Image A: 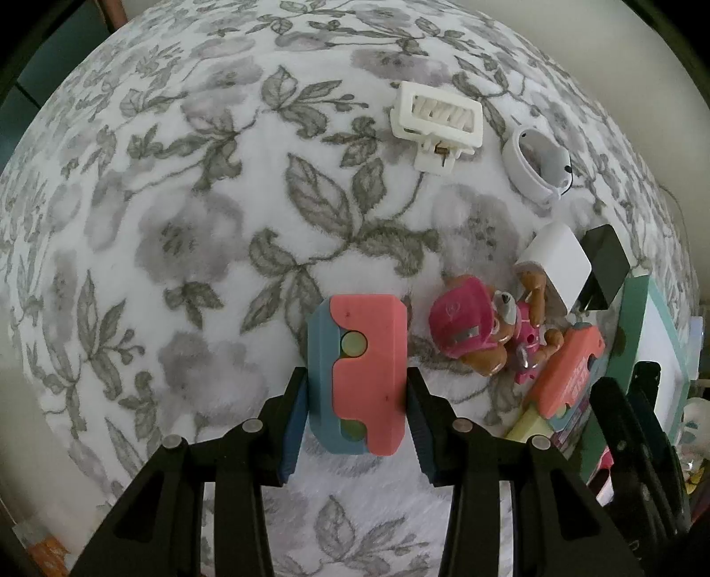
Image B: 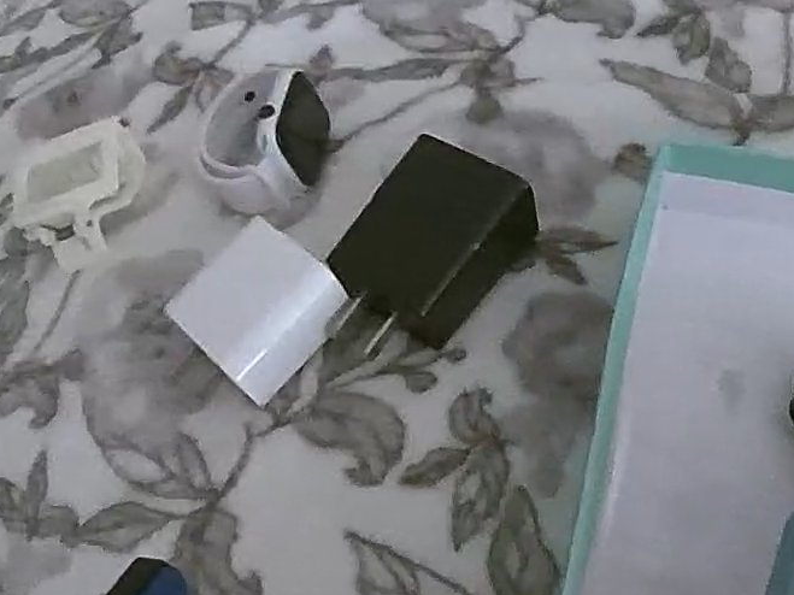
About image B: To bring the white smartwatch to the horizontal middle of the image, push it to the right.
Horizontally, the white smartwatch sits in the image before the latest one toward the right.
